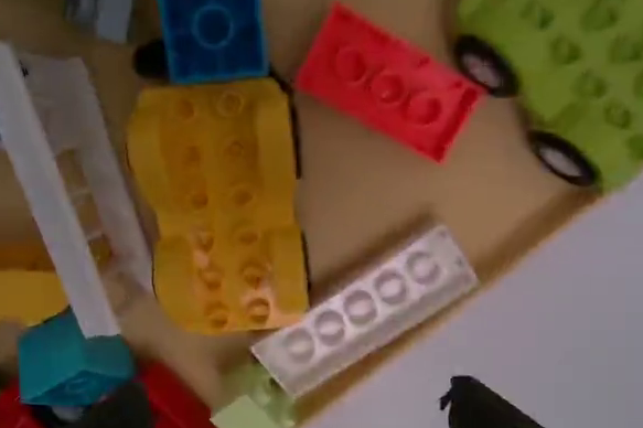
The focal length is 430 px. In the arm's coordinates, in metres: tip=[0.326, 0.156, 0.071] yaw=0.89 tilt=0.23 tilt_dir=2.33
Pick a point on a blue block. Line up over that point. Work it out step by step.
Blue block: at (213, 25)
Spot straight below the gripper: (295, 293)
Gap right in the picture ≈ -0.025 m
Gap up in the picture ≈ 0.093 m
Picture right, in the arm's axes = (cos(yaw), sin(yaw)) = (cos(0.89), sin(0.89)) = (0.629, 0.777)
Picture up, in the arm's axes = (-sin(yaw), cos(yaw)) = (-0.777, 0.629)
Move = gap right × picture right + gap up × picture up = -0.025 × (0.629, 0.777) + 0.093 × (-0.777, 0.629) = (-0.088, 0.039) m
Target = tip + move = (0.326, 0.156) + (-0.088, 0.039) = (0.238, 0.195) m
Distance to move = √((-0.088)² + 0.039²) = 0.096 m
Lined up to begin with (within 0.02 m)? 0.096 ≥ 0.02, so no
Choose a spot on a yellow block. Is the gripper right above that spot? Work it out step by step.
Yellow block: at (210, 147)
Spot straight below the gripper: (295, 293)
Gap right in the picture ≈ -0.029 m
Gap up in the picture ≈ 0.055 m
Picture right, in the arm's axes = (cos(yaw), sin(yaw)) = (cos(0.89), sin(0.89)) = (0.629, 0.777)
Picture up, in the arm's axes = (-sin(yaw), cos(yaw)) = (-0.777, 0.629)
Move = gap right × picture right + gap up × picture up = -0.029 × (0.629, 0.777) + 0.055 × (-0.777, 0.629) = (-0.061, 0.012) m
Target = tip + move = (0.326, 0.156) + (-0.061, 0.012) = (0.265, 0.168) m
Distance to move = √((-0.061)² + 0.012²) = 0.062 m
Lined up (within 0.02 m)? 0.062 ≥ 0.02, so no
